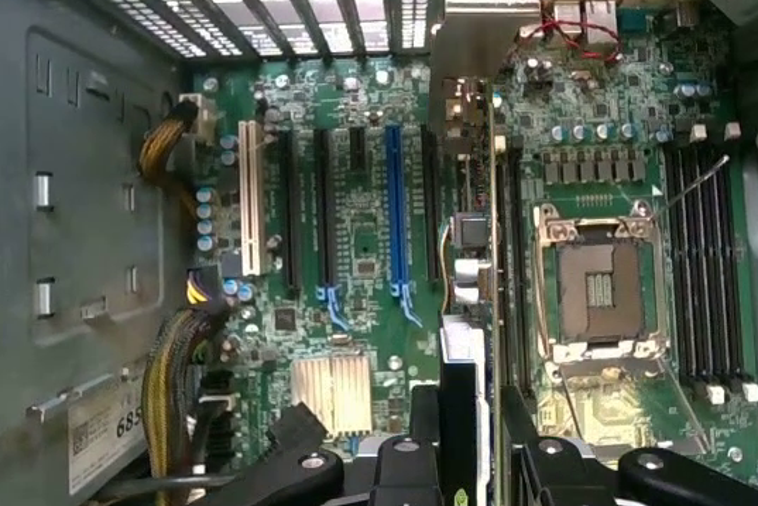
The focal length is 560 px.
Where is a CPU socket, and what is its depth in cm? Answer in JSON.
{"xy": [596, 291], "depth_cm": 32.3}
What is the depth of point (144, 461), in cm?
26.7
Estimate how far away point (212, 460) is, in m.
0.308
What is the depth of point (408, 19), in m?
0.272
